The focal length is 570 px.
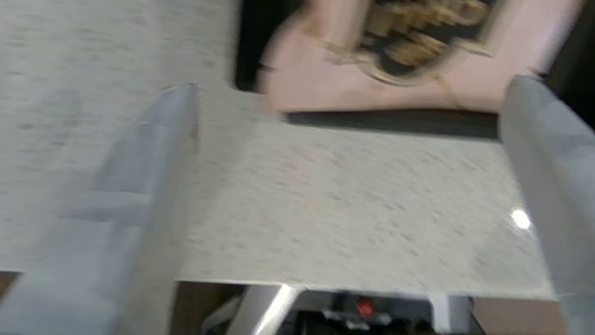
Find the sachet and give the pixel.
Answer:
(429, 12)

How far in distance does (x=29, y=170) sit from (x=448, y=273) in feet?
0.663

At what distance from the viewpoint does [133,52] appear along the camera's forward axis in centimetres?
22.3

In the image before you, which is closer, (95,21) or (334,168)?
(95,21)

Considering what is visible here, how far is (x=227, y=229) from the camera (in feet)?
0.861

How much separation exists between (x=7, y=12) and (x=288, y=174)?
13.0 cm

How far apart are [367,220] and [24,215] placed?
15.4cm

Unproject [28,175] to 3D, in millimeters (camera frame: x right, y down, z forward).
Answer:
(-115, 3, 241)

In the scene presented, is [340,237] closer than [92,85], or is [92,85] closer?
[92,85]

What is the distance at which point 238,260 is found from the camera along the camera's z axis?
0.886 feet

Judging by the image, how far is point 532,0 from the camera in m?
0.145

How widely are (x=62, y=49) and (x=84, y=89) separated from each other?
0.70 inches

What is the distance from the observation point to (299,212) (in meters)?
0.262

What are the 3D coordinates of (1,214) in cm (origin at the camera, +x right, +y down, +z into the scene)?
(-12.9, 2.0, 24.7)

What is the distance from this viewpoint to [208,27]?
0.221m

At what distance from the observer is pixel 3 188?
9.54 inches

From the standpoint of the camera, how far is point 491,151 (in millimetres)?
259
